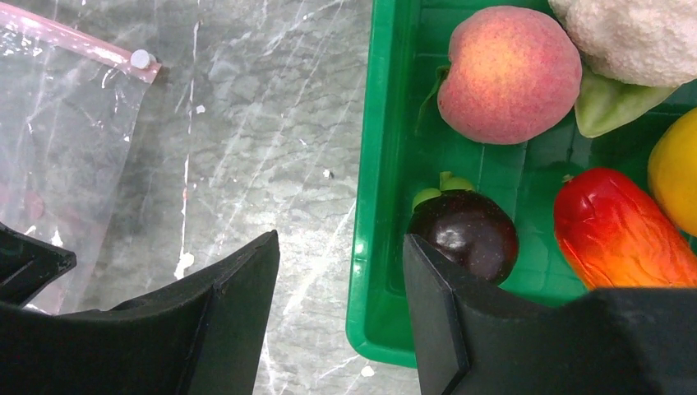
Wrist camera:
closer to gripper tips (the green tray at pixel (516,173), the pink zipper at pixel (20,20)) = The green tray.
tool tip to the cauliflower at pixel (632,36) = 16.0cm.
